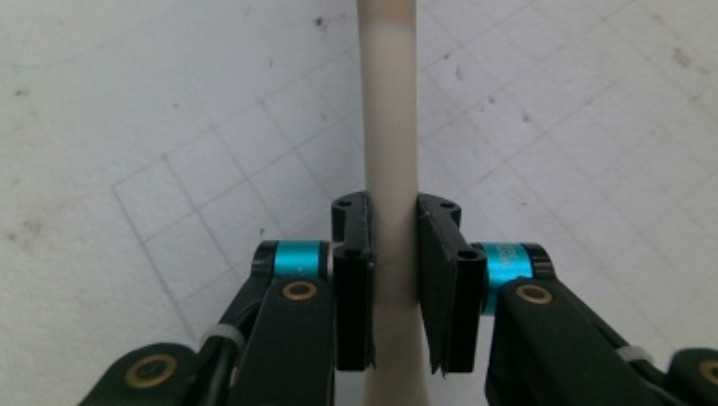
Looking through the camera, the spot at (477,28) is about 16.5 cm away.
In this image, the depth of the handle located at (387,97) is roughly 9.0 cm.
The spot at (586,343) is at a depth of 5.4 cm.
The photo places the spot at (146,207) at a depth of 13.4 cm.
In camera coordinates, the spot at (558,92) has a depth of 15.6 cm.
